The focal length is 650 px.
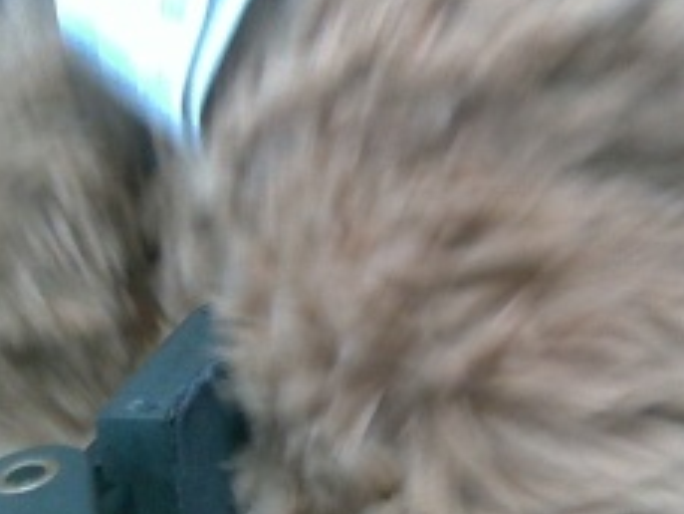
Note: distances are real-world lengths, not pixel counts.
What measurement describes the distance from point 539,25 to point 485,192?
0.02m

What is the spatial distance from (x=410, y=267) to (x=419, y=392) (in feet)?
0.05

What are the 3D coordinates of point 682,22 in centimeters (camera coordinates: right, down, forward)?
(4.2, -2.9, 7.7)

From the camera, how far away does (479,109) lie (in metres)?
0.08

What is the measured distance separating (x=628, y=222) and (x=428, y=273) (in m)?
0.03

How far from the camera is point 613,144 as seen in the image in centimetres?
8.1

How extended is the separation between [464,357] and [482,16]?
43mm

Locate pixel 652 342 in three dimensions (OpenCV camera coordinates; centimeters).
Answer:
(4.0, 1.1, 7.8)

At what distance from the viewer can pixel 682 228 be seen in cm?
8.2

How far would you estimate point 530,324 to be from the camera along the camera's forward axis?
3.19 inches

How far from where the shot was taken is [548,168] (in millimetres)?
83

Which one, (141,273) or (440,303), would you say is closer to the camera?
(440,303)

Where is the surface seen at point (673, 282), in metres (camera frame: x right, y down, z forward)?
(0.044, 0.003, 0.081)

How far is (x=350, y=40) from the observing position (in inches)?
3.49

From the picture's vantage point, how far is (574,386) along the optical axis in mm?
77

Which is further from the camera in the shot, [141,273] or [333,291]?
[141,273]

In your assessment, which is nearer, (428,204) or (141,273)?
(428,204)

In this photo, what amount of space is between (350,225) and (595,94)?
0.120 feet

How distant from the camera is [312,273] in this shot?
0.09 meters

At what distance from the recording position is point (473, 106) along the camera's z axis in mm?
84
